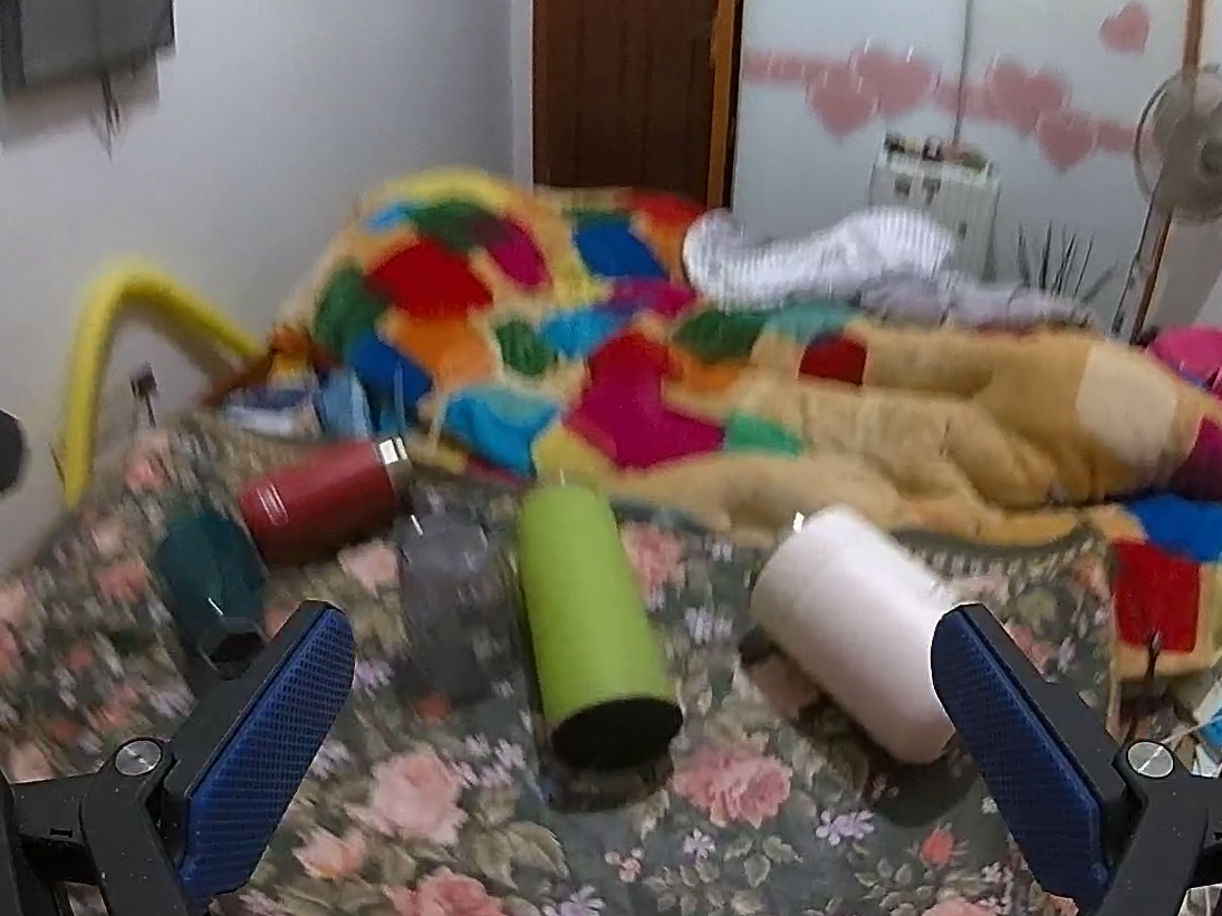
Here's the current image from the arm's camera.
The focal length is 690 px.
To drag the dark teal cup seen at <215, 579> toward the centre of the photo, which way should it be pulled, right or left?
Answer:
Right
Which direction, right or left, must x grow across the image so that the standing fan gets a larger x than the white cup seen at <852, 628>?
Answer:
Right
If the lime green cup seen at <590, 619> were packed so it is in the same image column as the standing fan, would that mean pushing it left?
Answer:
No
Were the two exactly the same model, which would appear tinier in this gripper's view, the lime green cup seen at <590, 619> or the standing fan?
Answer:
The standing fan
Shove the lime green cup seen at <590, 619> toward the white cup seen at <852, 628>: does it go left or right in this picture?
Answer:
Right
